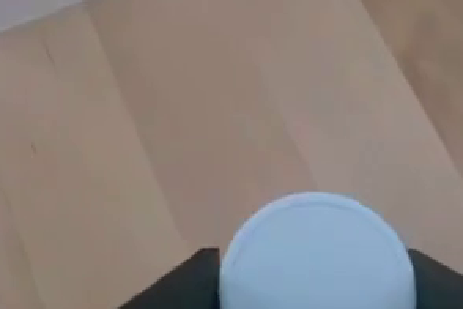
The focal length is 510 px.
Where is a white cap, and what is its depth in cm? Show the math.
Location: (315, 271)
Edge pixels: (221, 293), (414, 293)
Span in the image = 414 - 221 = 193 px
Physical span ~ 3.5 cm
Distance = focal length * physical span / span in the image = 510 * 3.5 / 193 = 9.2 cm
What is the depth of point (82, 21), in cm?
18.3
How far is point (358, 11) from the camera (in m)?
0.186
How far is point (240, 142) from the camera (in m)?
0.170
